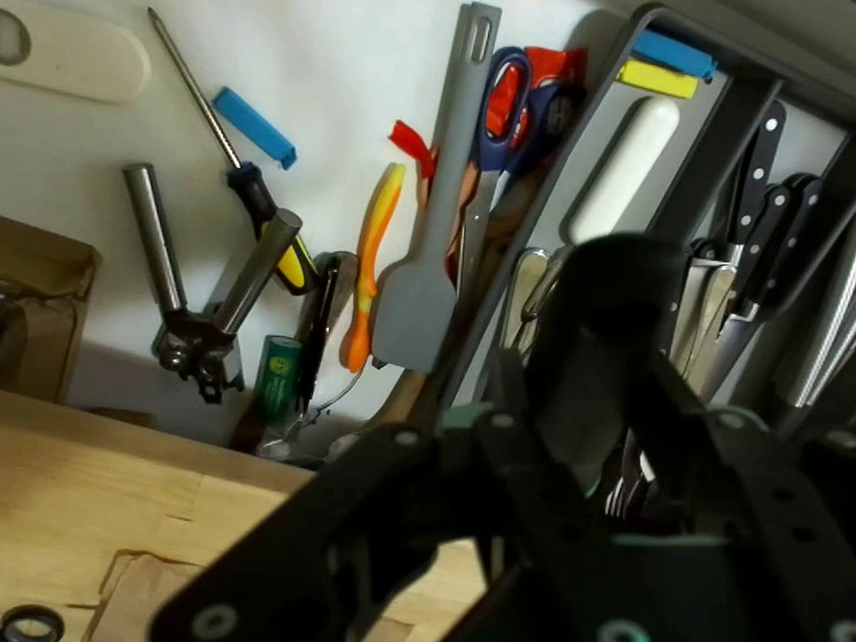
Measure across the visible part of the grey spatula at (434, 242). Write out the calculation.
Physical size ≈ 22.1 cm
Opposite edges: (397, 364), (488, 71)
Size in pixels = √((488 - 397)² + (364 - 71)²) = 307 px
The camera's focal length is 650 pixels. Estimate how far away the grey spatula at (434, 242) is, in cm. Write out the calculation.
Depth = focal length · physical size / size in pixels = 650 · 22.1 / 307 = 46.8 cm
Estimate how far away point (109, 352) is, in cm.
49.9
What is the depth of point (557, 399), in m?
0.152
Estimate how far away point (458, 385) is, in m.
0.515
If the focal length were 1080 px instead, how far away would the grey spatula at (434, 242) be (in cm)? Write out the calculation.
Depth = focal length · physical size / size in pixels = 1080 · 22.1 / 307 = 77.7 cm
